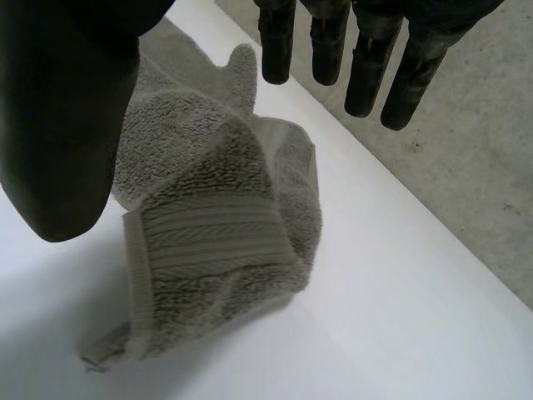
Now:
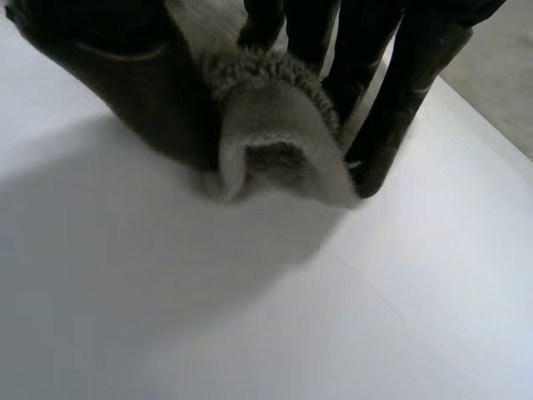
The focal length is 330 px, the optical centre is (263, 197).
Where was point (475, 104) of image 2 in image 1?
[472, 249]
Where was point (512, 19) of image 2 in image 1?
[496, 190]
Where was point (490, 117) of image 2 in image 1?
[485, 261]
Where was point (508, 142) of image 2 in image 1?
[502, 285]
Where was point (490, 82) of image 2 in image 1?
[483, 233]
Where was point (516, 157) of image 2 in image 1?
[511, 302]
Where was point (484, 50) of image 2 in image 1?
[476, 208]
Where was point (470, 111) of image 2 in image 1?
[469, 256]
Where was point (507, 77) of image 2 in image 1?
[497, 232]
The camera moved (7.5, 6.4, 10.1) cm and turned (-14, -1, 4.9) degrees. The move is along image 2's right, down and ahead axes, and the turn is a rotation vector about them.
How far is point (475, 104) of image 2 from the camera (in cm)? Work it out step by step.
In image 1: (472, 249)
Lens distortion: small
Without the rotation = (472, 249) rotated by (14, 1, -4.9) degrees = (480, 150)
Disparity in y = 150 - 104 = 46 px
Pixels from centre = 150 - 197 = -47 px
Depth = (focal length · move down - pixels from centre · move ahead) / disparity = (330 · 6.4 - (-47) · 10.1) / 46 = (2112 - (-474.7)) / 46 = 2586.7 / 46 = 56.2 cm
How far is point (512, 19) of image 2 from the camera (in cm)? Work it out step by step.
In image 1: (496, 190)
Lens distortion: small
Without the rotation = (496, 190) rotated by (14, 1, -4.9) degrees = (510, 85)
Disparity in y = 85 - 19 = 66 px
Pixels from centre = 85 - 197 = -112 px
Depth = (focal length · move down - pixels from centre · move ahead) / disparity = (330 · 6.4 - (-112) · 10.1) / 66 = (2112 - (-1131.2)) / 66 = 3243.2 / 66 = 49.1 cm
